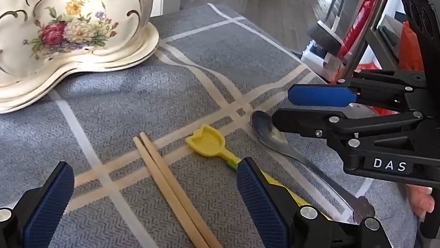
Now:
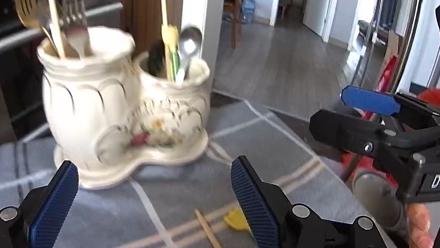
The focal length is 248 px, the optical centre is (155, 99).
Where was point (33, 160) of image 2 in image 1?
out of view
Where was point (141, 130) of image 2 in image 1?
[52, 18]
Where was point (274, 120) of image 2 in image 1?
[247, 24]
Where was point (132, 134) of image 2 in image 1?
[38, 24]
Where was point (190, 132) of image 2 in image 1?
[124, 17]
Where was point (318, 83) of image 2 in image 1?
[293, 13]
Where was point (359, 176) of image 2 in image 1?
hidden
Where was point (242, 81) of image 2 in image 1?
hidden
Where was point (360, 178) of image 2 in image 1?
hidden
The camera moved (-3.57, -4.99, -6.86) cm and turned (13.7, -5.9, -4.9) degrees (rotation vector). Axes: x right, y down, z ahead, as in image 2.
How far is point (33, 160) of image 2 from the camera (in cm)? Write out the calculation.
Same point in image 1: out of view, so can't triangulate
Estimated depth: about 27.5 cm
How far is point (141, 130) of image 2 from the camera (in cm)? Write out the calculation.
Same point in image 1: (52, 18)
Lens distortion: too large to triangulate
Estimated depth: about 23.2 cm
